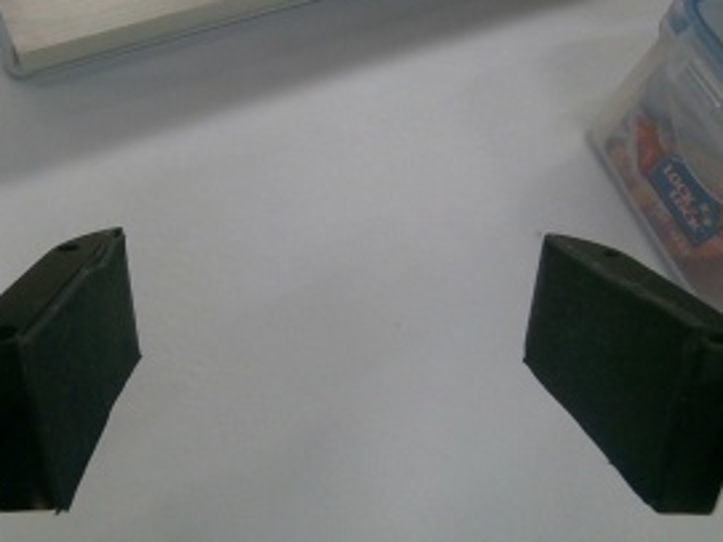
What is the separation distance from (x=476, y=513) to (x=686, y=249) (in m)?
0.135

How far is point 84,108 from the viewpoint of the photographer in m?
0.220

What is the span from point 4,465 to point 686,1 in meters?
0.245

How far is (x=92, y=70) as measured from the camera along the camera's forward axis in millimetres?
229

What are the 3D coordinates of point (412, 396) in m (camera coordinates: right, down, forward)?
(0.016, 0.042, 0.197)

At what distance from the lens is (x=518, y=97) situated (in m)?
0.279

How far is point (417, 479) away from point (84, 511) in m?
0.100

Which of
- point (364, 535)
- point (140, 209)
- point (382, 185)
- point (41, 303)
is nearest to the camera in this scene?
point (41, 303)

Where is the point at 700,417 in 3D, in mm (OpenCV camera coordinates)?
(44, 19, 81)

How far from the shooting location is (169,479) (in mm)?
164

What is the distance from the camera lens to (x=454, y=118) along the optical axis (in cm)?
26.4

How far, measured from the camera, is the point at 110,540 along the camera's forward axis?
0.153 meters

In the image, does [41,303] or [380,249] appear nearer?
[41,303]

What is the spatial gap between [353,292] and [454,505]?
7.8 centimetres

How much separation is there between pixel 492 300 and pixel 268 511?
0.365 ft

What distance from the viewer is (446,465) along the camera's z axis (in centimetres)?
18.8

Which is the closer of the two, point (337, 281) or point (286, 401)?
point (286, 401)

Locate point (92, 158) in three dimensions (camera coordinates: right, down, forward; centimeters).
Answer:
(-10.2, -4.3, 21.0)

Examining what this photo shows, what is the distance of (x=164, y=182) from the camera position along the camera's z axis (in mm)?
212

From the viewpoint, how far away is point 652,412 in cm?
8.6

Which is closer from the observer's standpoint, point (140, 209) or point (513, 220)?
point (140, 209)

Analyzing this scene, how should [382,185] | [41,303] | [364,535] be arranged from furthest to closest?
[382,185] → [364,535] → [41,303]

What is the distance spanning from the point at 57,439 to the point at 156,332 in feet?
0.379
